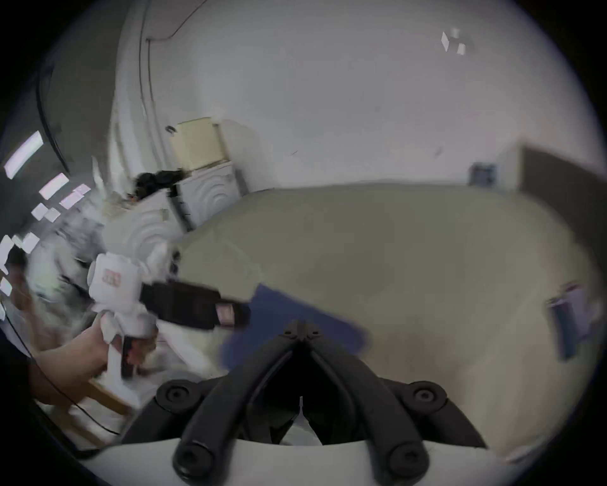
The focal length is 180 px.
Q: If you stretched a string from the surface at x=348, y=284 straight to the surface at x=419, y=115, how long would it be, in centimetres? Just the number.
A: 105.7
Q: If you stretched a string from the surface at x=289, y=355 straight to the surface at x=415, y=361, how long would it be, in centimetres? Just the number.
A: 24.2
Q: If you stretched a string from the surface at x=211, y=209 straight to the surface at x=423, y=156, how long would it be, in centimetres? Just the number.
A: 153.5
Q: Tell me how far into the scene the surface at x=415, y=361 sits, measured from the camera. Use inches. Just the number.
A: 7.6
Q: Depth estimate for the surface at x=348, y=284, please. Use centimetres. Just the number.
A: 37.2
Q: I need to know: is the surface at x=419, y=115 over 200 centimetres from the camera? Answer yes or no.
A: no
